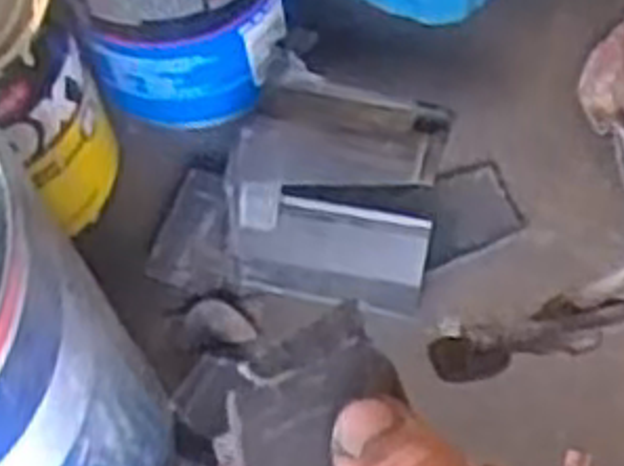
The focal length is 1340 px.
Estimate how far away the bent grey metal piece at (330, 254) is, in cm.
58.1
